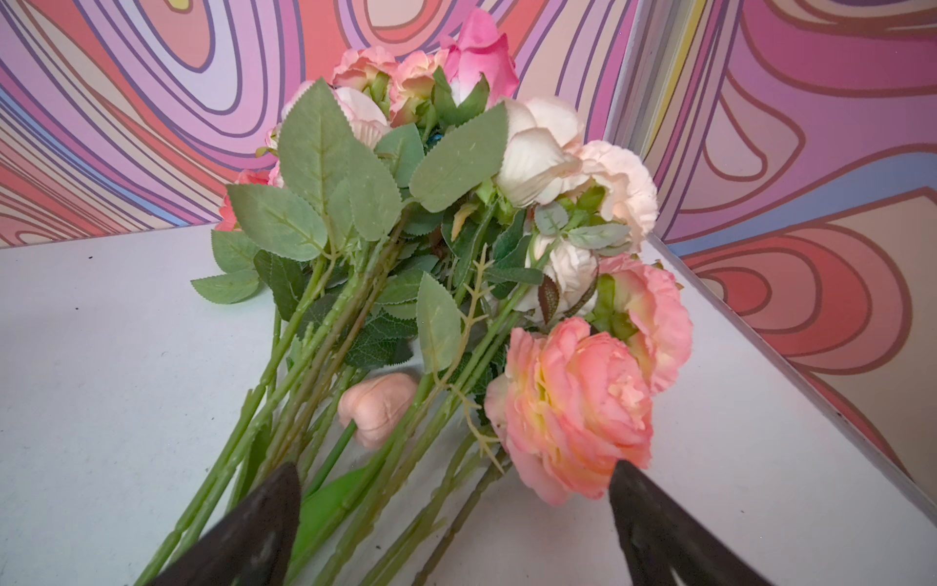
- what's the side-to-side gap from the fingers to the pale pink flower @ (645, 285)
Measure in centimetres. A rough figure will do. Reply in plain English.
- The horizontal offset in the image from the tool tip to the pale pink flower @ (645, 285) is 10 centimetres to the right.
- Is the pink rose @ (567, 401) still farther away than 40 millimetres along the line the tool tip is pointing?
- No.
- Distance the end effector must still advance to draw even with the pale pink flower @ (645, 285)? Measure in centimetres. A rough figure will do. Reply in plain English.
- Only counting the approach direction, the pale pink flower @ (645, 285) is forward of the fingertip plane by 8 centimetres.
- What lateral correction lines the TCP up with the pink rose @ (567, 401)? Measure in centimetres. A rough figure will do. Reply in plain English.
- The lateral offset of the pink rose @ (567, 401) from the gripper fingertips is 4 centimetres to the right.
